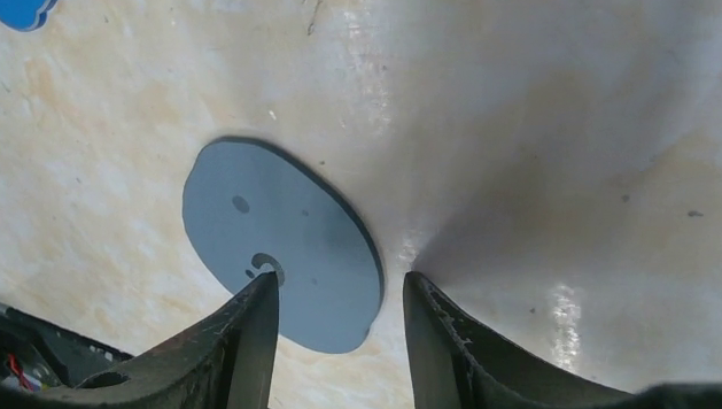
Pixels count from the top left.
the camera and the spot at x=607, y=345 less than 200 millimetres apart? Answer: Yes.
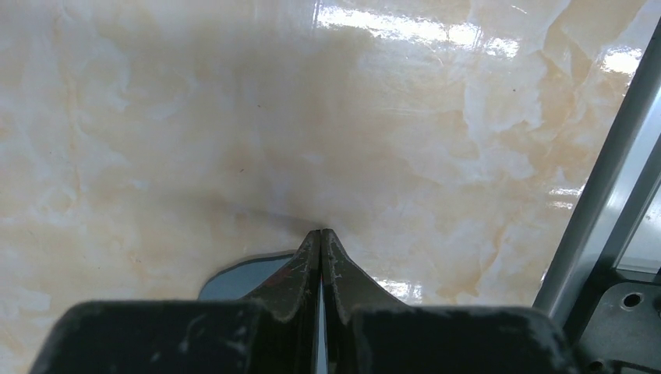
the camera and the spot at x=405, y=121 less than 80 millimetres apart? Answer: No.
